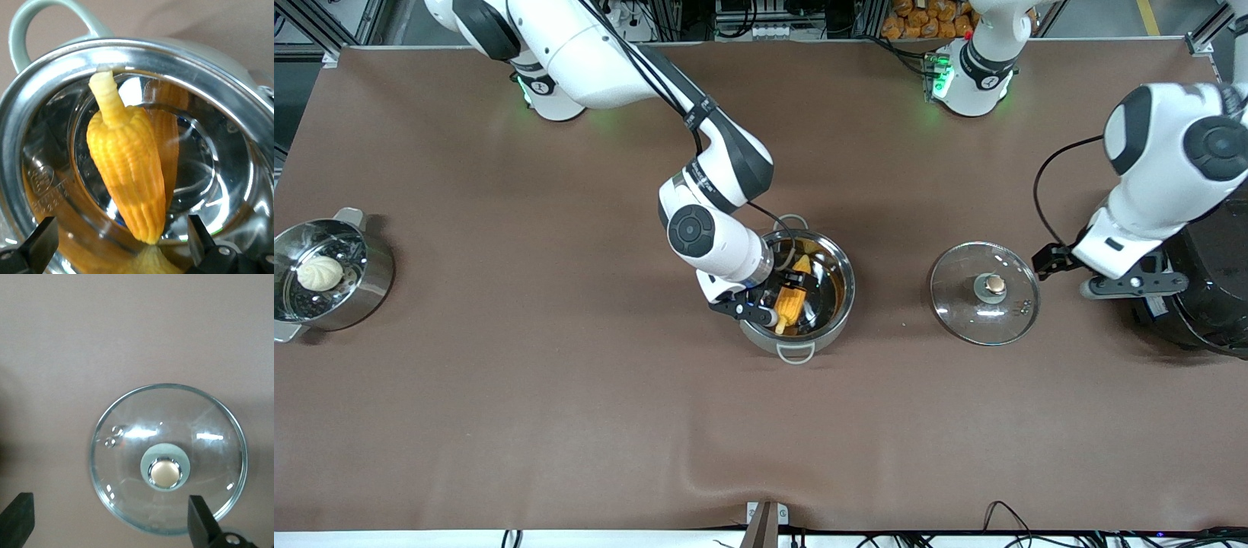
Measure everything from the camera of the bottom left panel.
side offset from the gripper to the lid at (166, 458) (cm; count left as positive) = -6
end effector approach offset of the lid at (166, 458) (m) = 0.19
